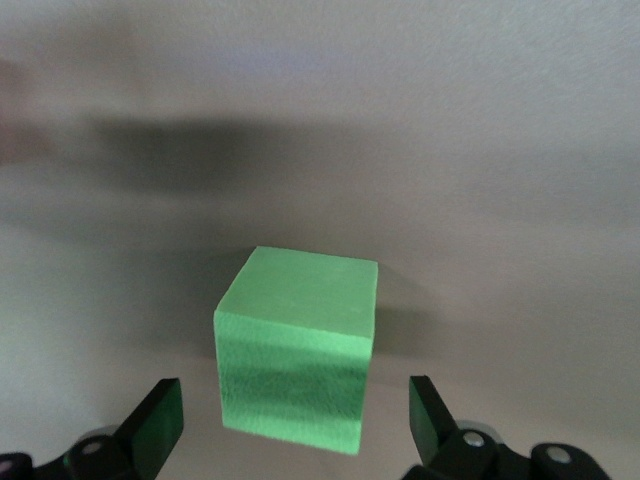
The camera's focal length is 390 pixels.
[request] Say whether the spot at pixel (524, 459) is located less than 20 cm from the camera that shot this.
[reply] Yes
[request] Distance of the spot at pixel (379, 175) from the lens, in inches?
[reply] 6.5 in
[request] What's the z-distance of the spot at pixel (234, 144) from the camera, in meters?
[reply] 0.171 m
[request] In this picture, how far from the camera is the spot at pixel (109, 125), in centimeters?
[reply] 17.8 cm
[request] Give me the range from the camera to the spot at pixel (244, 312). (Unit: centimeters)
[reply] 13.7 cm
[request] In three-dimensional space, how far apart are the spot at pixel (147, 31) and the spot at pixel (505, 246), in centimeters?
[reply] 17.8 cm
